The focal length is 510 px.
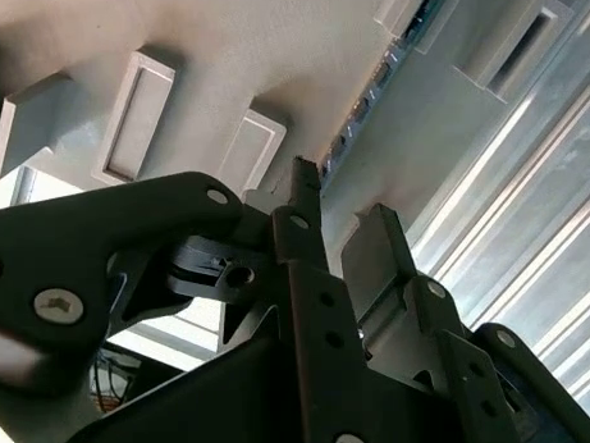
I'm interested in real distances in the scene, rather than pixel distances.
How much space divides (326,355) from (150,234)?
40 mm

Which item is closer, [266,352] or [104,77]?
[266,352]

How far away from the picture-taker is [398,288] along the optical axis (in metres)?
0.130

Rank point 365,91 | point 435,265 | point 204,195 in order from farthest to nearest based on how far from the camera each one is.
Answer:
point 435,265
point 365,91
point 204,195

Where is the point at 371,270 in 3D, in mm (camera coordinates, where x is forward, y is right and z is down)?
(146, 22, 14)

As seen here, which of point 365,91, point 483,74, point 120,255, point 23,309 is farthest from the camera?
point 365,91

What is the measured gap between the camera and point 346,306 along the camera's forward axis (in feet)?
0.311

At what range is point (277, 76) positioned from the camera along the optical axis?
0.204 m

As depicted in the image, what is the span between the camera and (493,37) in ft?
0.606

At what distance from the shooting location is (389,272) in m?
0.135

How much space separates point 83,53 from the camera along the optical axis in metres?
0.204

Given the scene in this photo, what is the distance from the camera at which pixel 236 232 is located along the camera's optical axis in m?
0.113

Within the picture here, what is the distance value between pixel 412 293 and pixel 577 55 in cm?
14.3

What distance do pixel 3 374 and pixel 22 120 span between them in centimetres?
14.4

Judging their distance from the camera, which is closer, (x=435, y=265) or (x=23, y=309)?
(x=23, y=309)

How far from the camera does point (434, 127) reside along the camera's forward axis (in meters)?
0.213

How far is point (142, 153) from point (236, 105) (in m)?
0.044

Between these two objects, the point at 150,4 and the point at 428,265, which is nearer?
the point at 150,4

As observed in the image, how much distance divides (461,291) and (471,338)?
0.148 meters

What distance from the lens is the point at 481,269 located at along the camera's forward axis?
0.829ft

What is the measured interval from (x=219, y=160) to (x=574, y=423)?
0.164m

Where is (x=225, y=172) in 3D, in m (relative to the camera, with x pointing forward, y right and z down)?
(0.216, -0.029, -0.021)

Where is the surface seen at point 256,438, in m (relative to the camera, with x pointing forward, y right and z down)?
(0.069, -0.005, 0.030)
